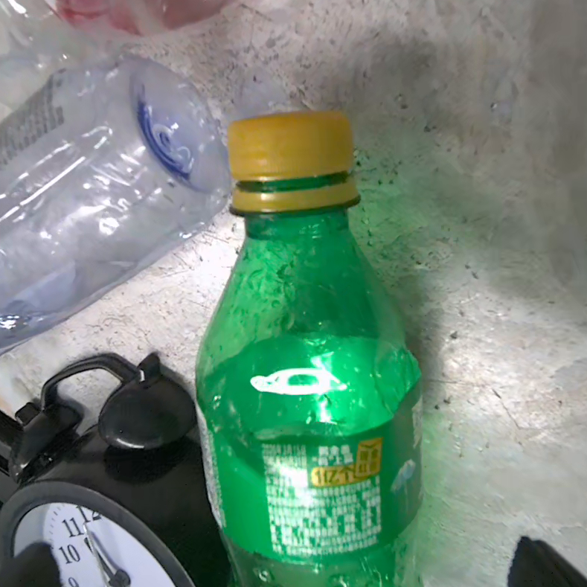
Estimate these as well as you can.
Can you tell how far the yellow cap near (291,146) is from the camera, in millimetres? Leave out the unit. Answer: 110
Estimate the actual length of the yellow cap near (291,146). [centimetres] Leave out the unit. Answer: 2.8
